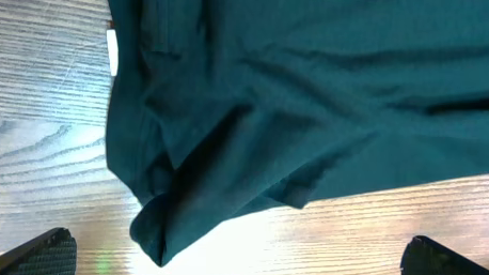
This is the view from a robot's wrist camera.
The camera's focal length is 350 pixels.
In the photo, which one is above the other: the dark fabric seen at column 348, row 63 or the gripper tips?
The dark fabric seen at column 348, row 63 appears above the gripper tips in the photo.
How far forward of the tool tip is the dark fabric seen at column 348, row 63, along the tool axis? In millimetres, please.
About 141 millimetres.
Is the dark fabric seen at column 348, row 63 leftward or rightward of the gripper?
Easy: right.
